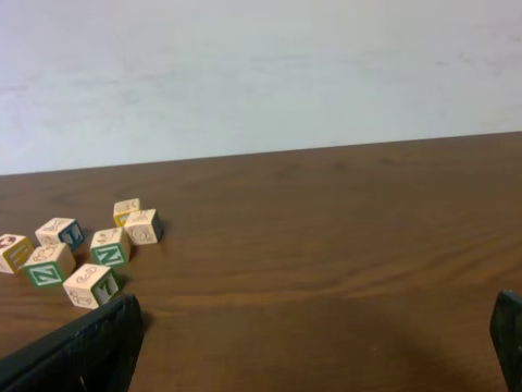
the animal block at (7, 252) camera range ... 36.4 cm
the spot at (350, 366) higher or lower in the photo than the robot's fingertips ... Lower
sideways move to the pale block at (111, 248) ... Left: 20.9 cm
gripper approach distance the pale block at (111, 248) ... 23.6 cm
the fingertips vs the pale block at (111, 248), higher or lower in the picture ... Lower
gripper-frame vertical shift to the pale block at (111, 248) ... Down: 13.3 cm
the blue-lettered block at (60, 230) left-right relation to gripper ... Left
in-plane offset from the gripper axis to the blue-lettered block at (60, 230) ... Left: 27.9 cm and down: 12.7 cm
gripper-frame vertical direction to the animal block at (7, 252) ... Down
